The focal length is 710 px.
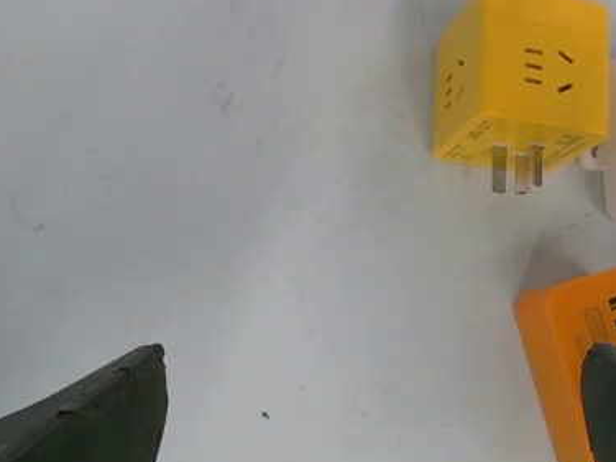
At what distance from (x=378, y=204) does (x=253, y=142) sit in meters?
0.061

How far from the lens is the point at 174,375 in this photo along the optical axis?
0.288 m

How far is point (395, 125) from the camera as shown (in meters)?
0.326

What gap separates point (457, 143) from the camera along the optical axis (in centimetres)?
30.3

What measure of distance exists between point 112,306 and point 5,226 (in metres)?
0.051

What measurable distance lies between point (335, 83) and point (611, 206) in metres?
0.142

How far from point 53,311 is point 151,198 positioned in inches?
2.34

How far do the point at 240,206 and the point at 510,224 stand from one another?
12.5 cm

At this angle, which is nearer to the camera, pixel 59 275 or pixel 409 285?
pixel 59 275

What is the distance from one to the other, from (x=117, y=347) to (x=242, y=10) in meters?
0.156

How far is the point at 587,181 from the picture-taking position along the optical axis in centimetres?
33.8

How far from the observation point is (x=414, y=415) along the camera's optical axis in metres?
0.300

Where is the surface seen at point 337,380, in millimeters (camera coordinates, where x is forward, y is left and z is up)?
(298, -13, -64)

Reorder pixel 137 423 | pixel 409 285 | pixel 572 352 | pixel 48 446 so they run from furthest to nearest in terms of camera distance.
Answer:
pixel 409 285, pixel 572 352, pixel 137 423, pixel 48 446

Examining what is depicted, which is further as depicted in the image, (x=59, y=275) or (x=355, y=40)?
(x=355, y=40)

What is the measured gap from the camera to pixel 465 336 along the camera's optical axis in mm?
311

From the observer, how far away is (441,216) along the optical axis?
1.054 ft

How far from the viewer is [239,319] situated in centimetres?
29.7

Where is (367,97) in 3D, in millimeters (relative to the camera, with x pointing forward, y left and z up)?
(327, -28, 60)

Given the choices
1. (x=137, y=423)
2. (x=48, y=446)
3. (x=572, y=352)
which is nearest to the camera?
(x=48, y=446)

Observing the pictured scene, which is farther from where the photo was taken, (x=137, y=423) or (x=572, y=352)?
(x=572, y=352)

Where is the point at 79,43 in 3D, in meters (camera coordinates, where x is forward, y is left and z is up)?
(0.310, 0.094, 0.077)

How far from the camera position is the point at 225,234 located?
0.304 m
